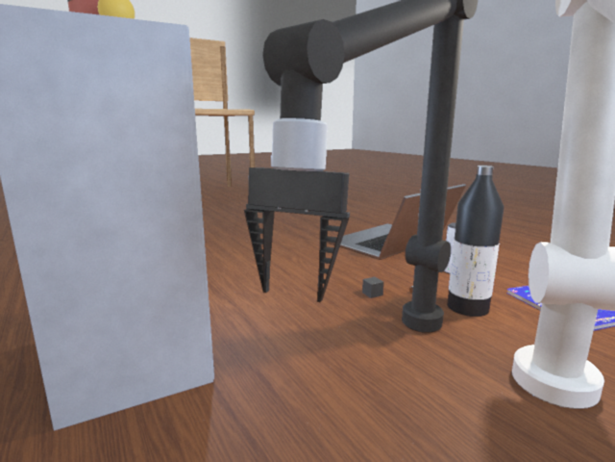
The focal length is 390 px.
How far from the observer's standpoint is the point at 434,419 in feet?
1.765

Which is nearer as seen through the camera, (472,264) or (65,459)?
(65,459)

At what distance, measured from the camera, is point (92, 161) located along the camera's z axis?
1.523 ft

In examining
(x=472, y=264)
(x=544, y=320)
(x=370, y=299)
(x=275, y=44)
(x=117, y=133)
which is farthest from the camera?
(x=370, y=299)

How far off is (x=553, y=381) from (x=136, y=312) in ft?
1.968

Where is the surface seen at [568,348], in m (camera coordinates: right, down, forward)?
(0.376, 0.170, 0.559)

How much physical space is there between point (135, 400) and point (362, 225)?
3.683 ft

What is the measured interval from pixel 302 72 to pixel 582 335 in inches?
20.69

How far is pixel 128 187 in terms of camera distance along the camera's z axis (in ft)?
1.606

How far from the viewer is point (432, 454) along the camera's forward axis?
0.480m

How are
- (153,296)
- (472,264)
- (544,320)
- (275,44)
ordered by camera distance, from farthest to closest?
(472,264)
(544,320)
(153,296)
(275,44)

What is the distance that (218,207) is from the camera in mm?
1873

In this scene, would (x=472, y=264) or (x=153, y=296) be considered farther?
(x=472, y=264)

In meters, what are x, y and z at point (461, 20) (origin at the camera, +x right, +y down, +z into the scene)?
(0.249, -0.339, 0.627)

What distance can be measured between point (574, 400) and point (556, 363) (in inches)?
2.05

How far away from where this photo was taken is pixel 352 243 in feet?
4.211

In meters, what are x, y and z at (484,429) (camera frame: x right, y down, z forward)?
(0.238, 0.266, 0.520)

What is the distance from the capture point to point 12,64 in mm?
408

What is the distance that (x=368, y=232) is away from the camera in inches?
55.41

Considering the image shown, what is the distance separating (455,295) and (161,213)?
62.4cm

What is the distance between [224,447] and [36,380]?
350 millimetres

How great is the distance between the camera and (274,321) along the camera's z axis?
0.799 m

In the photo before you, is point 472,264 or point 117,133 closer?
point 117,133
